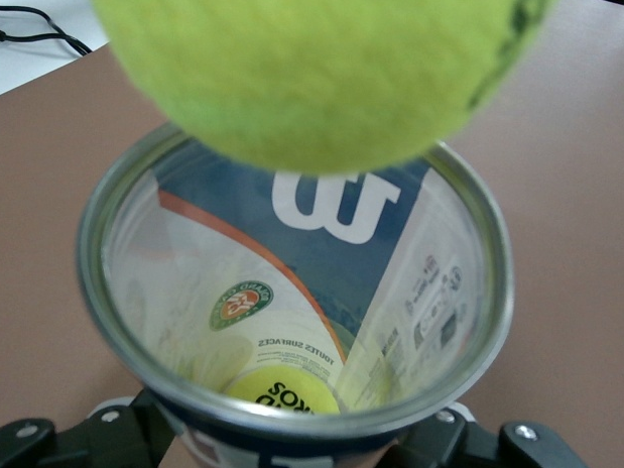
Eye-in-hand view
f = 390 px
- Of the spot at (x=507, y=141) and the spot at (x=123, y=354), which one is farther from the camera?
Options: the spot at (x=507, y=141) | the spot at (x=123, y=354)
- the spot at (x=507, y=141)
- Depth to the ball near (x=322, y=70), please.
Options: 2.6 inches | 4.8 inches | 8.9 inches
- 2.6 inches
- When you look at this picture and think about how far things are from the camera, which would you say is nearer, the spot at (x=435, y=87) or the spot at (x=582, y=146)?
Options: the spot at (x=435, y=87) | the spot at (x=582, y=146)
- the spot at (x=435, y=87)
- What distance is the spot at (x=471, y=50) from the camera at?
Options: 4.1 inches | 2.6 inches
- 2.6 inches
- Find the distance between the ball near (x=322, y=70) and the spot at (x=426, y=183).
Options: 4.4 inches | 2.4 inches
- 2.4 inches
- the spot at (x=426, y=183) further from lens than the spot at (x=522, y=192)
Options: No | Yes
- No
